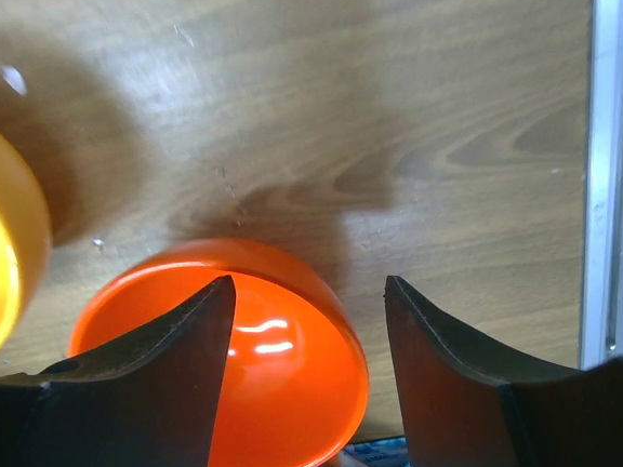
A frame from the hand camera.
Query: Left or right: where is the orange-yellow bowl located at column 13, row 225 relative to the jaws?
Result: I'd say left.
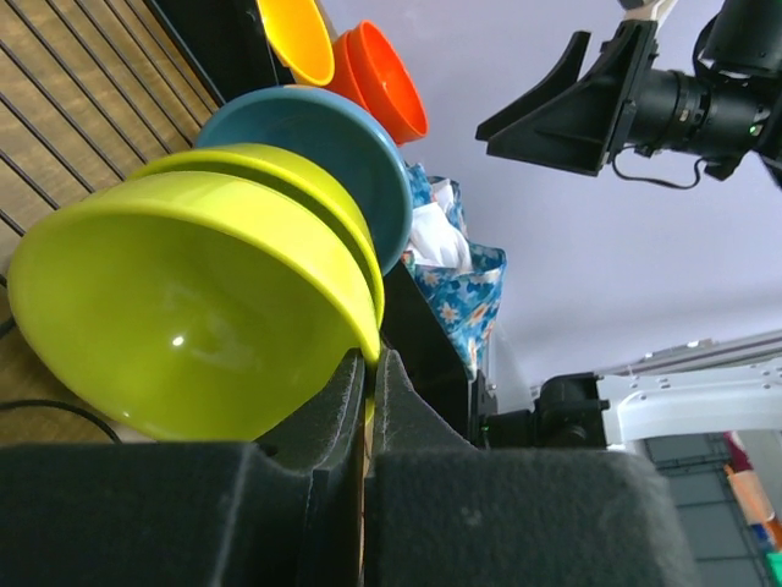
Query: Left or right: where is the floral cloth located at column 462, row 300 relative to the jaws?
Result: I'd say right.
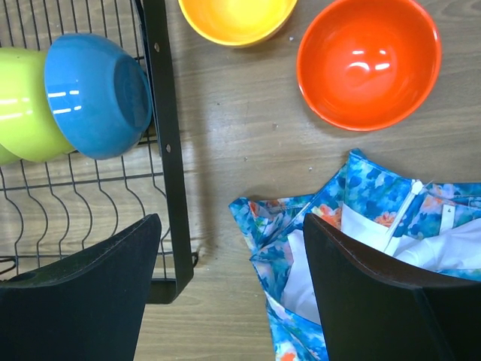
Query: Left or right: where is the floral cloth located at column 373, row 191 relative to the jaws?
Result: I'd say right.
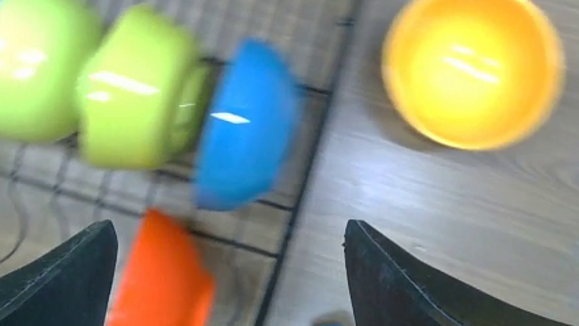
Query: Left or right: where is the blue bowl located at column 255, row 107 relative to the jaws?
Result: I'd say right.
